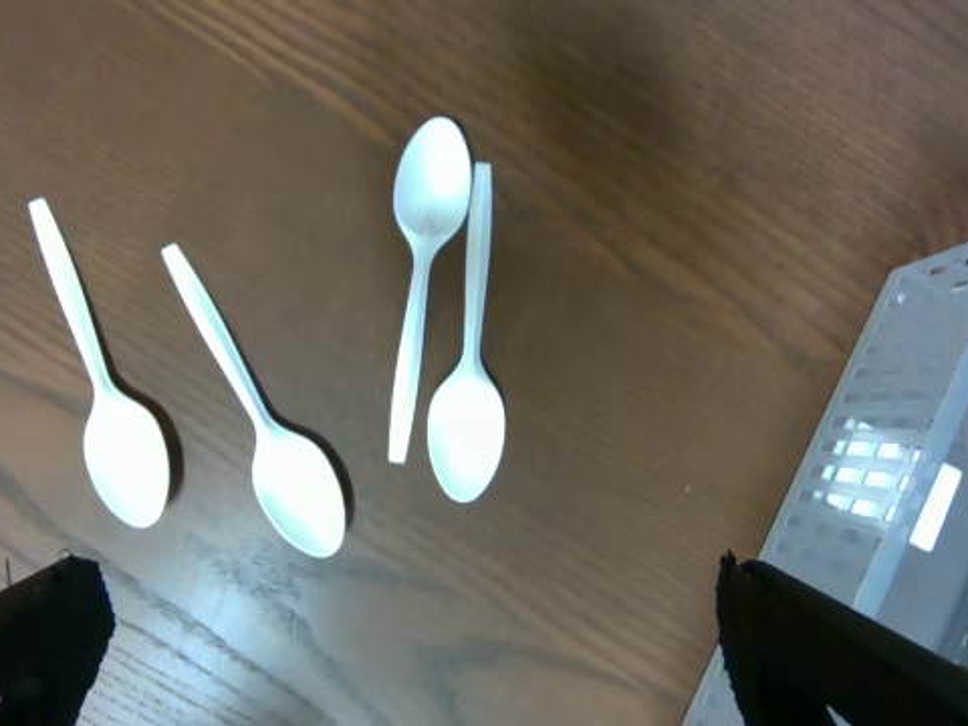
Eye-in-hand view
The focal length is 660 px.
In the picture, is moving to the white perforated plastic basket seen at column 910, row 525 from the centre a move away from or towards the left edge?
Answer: away from
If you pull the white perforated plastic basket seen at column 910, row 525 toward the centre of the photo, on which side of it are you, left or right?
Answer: left
